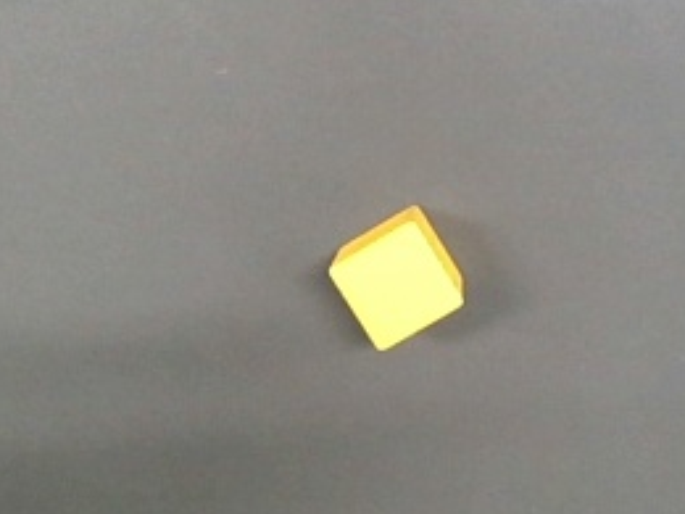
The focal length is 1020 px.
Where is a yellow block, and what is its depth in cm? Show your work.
Position in the image: (393, 275)
Edges: (368, 230), (425, 325)
Size in the image = sqrt((425 - 368)^2 + (325 - 230)^2) = 111 px
True size ≈ 5.7 cm
Depth = focal length * true size / size in the image = 1020 * 5.7 / 111 = 52.4 cm
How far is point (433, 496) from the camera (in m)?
0.58
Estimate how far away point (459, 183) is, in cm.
54.9
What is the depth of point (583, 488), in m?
0.58
